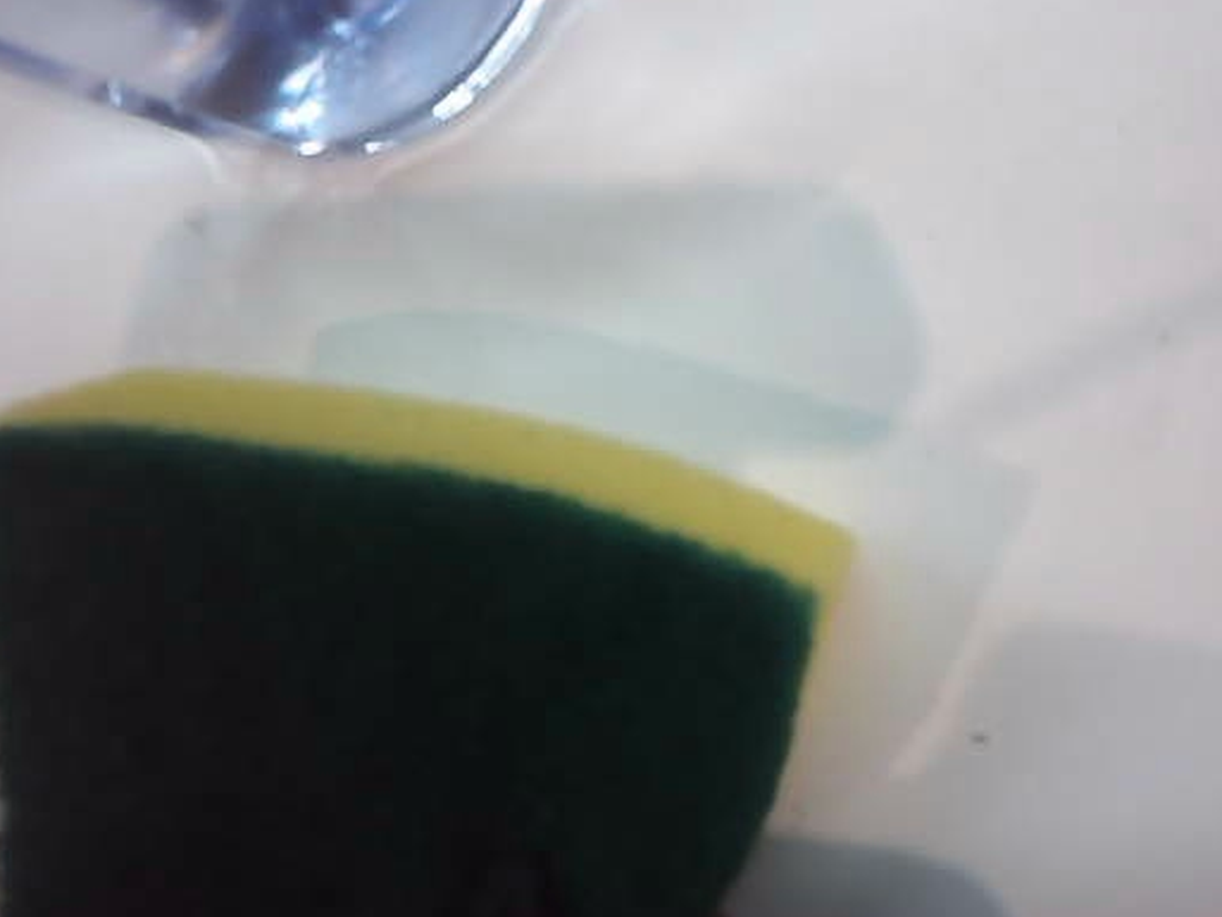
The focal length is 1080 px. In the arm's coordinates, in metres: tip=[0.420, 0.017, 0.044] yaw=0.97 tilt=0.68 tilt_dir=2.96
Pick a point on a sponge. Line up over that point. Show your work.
Sponge: at (329, 651)
Spot straight below the gripper: (636, 830)
Error right in the picture ≈ -0.032 m
Error up in the picture ≈ 0.015 m
Picture right, in the arm's axes = (cos(yaw), sin(yaw)) = (cos(0.97), sin(0.97)) = (0.565, 0.825)
Picture up, in the arm's axes = (-sin(yaw), cos(yaw)) = (-0.825, 0.565)
Move = error right × picture right + error up × picture up = -0.032 × (0.565, 0.825) + 0.015 × (-0.825, 0.565) = (-0.030, -0.018) m
New position = tip + move = (0.420, 0.017) + (-0.030, -0.018) = (0.390, -0.001) m
Length of the move = √((-0.030)² + (-0.018)²) = 0.035 m
Already lined up (within 0.02 m)? 0.035 ≥ 0.02, so no
